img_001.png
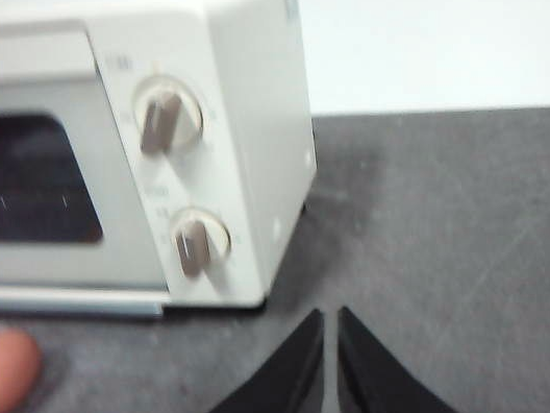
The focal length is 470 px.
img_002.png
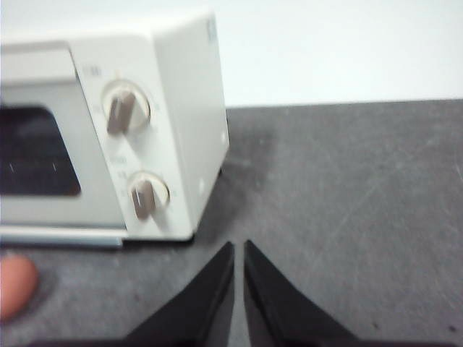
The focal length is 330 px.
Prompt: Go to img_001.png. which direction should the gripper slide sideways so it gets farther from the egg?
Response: right

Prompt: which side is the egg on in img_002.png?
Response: left

